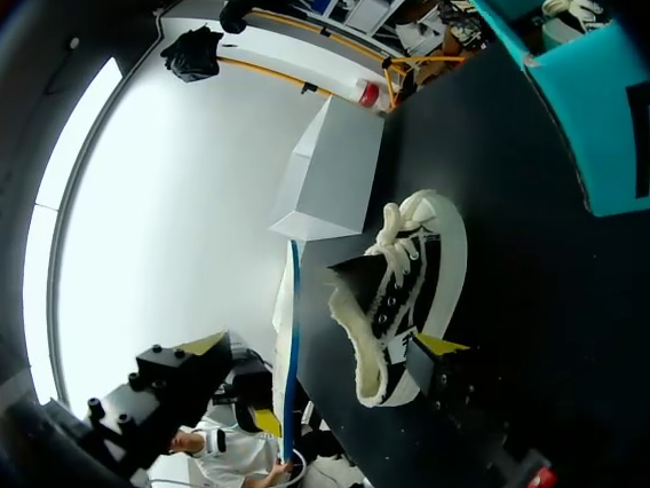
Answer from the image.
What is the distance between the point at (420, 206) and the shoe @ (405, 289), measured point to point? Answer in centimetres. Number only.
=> 9.4
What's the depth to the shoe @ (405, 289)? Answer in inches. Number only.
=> 8.6
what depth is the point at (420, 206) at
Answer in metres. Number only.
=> 0.248
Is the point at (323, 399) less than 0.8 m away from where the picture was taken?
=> Yes.
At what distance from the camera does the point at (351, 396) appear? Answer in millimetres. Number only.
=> 330
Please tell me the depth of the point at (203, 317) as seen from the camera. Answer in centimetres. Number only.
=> 130.4
